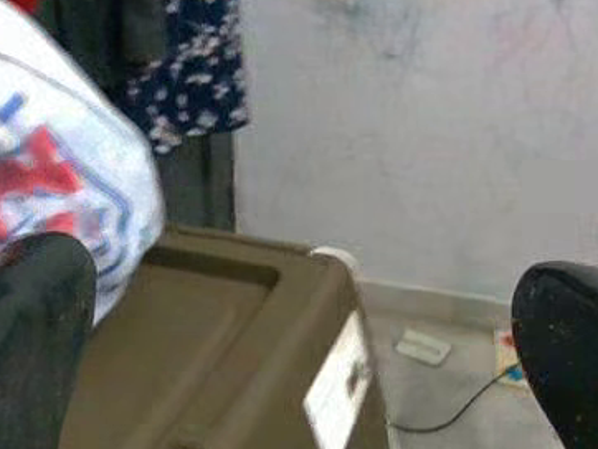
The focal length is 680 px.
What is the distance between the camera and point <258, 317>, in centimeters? ~39.7 cm
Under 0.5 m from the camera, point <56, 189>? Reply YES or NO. YES
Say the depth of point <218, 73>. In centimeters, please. ~122.5 cm
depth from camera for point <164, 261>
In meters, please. ~0.468 m
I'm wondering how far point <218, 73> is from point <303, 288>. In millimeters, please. ~874 mm
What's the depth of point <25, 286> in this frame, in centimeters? ~7.9 cm
